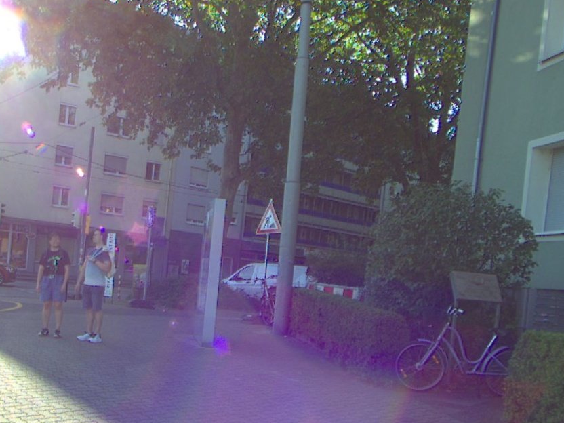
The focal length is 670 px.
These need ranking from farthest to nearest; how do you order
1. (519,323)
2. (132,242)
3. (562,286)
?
(132,242) → (562,286) → (519,323)

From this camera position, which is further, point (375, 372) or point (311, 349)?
point (311, 349)

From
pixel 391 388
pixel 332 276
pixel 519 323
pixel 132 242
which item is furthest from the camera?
pixel 132 242

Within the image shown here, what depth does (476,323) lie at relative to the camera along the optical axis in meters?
11.9

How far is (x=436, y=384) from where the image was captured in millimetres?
8828

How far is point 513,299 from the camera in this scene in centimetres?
1033

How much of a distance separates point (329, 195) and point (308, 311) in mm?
52224

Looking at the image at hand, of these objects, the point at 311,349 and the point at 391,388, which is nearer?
the point at 391,388

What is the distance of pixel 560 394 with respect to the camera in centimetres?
559

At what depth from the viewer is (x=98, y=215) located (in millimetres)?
46487

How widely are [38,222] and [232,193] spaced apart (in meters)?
24.5

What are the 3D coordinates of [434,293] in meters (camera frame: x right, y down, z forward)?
(2.08, 1.14, 9.91)

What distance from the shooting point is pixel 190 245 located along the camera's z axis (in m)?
51.9

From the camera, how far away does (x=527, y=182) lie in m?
12.9

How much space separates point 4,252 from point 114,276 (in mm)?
39680

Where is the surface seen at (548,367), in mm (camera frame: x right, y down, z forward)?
(2111, 1241, 5839)

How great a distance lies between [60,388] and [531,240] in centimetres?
679

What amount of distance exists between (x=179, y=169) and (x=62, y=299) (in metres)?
41.5

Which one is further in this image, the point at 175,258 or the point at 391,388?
the point at 175,258

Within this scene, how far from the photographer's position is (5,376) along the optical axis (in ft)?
22.2

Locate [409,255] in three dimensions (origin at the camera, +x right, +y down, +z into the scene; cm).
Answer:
(169, 61, 971)

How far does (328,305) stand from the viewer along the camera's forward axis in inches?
444

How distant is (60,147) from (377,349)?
3987 centimetres
